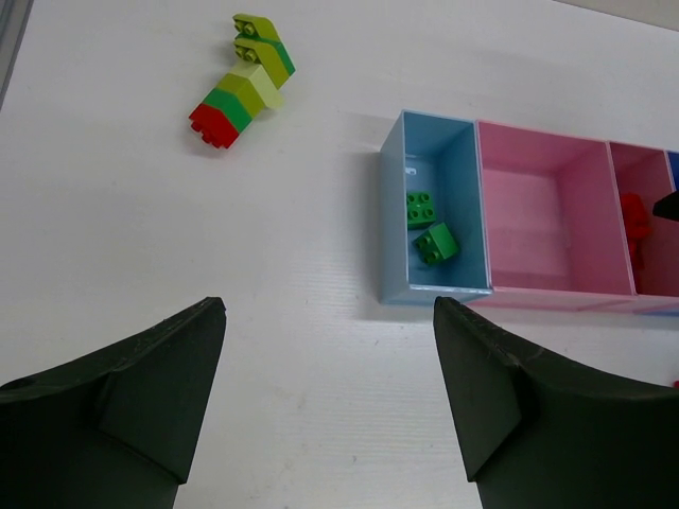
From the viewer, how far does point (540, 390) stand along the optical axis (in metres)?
0.07

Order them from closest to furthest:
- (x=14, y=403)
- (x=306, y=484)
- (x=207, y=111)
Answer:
(x=14, y=403)
(x=306, y=484)
(x=207, y=111)

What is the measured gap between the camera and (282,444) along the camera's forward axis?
341 mm

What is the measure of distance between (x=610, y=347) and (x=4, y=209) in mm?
592

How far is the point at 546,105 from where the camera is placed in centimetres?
51.5

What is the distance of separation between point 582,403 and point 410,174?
39.7cm

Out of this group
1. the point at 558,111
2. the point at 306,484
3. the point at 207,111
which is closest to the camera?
the point at 306,484

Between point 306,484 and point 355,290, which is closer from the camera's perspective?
point 306,484

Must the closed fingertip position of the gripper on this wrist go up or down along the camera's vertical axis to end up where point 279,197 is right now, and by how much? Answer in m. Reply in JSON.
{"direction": "up", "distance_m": 0.076}

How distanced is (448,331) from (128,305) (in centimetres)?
30.1

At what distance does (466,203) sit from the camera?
391mm

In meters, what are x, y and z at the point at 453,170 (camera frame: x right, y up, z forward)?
(0.112, 0.091, 0.419)

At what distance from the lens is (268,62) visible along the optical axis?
380mm

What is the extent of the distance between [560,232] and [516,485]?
0.44 m

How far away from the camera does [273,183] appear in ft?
1.32

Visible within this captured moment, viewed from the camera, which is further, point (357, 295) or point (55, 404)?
point (357, 295)

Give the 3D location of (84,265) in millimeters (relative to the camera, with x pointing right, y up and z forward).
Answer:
(-216, -4, 344)

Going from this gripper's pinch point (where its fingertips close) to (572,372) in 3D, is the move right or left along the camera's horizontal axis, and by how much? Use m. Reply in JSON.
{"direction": "right", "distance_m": 0.050}

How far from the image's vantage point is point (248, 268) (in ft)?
1.23

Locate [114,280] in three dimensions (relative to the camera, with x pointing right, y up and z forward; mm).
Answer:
(-192, -17, 346)

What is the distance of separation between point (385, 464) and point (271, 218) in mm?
242

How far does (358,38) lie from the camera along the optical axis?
47.5 centimetres

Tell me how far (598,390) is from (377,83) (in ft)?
1.49

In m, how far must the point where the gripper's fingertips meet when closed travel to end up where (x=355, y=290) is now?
0.24

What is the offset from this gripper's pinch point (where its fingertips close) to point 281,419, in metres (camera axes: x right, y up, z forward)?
(-0.045, -0.117, 0.197)

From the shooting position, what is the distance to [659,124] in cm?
55.3
